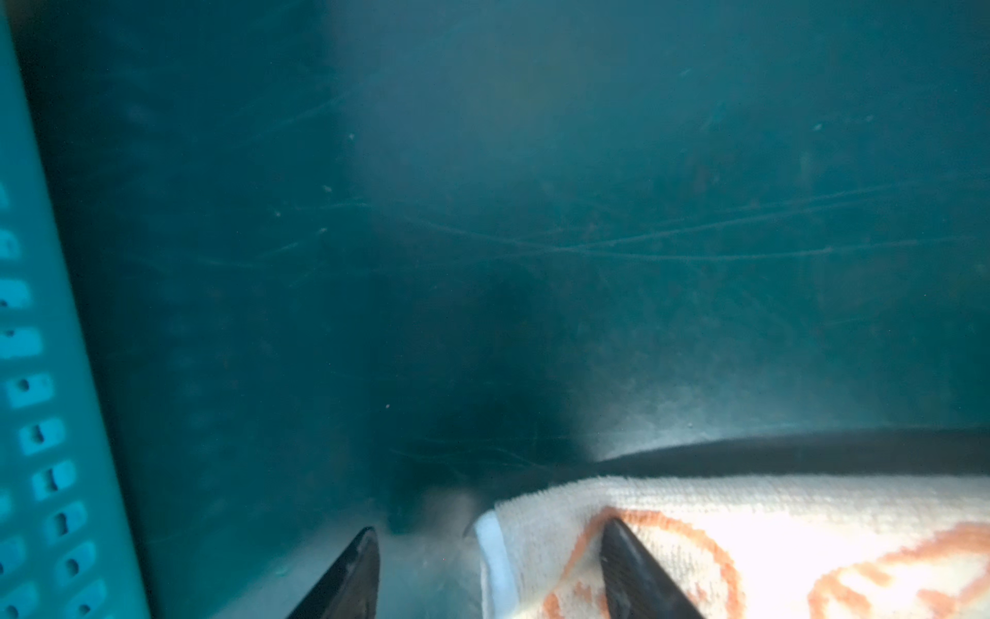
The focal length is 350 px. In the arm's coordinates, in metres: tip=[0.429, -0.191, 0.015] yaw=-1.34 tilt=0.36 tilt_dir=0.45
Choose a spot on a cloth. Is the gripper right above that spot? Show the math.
Cloth: pixel (802, 547)
Where the gripper would land: (486, 535)
Offset right in the picture ≈ 0.081 m
Offset up in the picture ≈ 0.002 m
Picture right, in the arm's axes = (cos(yaw), sin(yaw)) = (cos(-1.34), sin(-1.34)) = (0.229, -0.973)
Picture up, in the arm's axes = (-sin(yaw), cos(yaw)) = (0.973, 0.229)
Move = offset right × picture right + offset up × picture up = 0.081 × (0.229, -0.973) + 0.002 × (0.973, 0.229) = (0.020, -0.078) m
Target = tip + move = (0.429, -0.191) + (0.020, -0.078) = (0.449, -0.269) m
Length of the move = √(0.020² + (-0.078)²) = 0.081 m
Lined up (within 0.02 m)? 0.081 ≥ 0.02, so no
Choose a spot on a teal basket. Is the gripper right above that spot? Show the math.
Teal basket: pixel (80, 530)
Where the gripper would land: (486, 535)
Offset right in the picture ≈ -0.106 m
Offset up in the picture ≈ 0.005 m
Picture right, in the arm's axes = (cos(yaw), sin(yaw)) = (cos(-1.34), sin(-1.34)) = (0.229, -0.973)
Picture up, in the arm's axes = (-sin(yaw), cos(yaw)) = (0.973, 0.229)
Move = offset right × picture right + offset up × picture up = -0.106 × (0.229, -0.973) + 0.005 × (0.973, 0.229) = (-0.019, 0.104) m
Target = tip + move = (0.429, -0.191) + (-0.019, 0.104) = (0.410, -0.087) m
Length of the move = √((-0.019)² + 0.104²) = 0.106 m
Lined up (within 0.02 m)? 0.106 ≥ 0.02, so no
